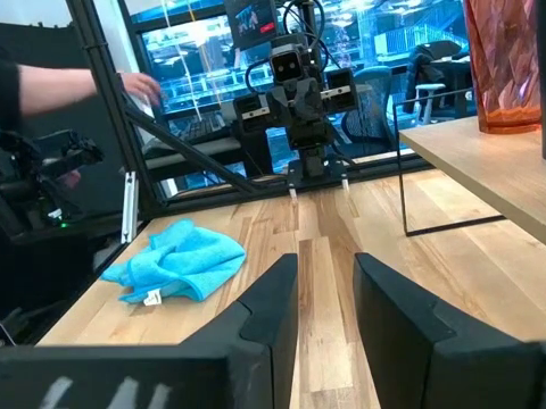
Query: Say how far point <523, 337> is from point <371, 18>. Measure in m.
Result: My estimate is 3.558m.
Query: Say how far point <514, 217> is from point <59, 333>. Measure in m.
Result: My estimate is 0.500m.
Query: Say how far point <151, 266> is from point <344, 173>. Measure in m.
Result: My estimate is 0.427m.
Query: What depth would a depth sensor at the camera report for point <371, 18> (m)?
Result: The depth is 3.292m.
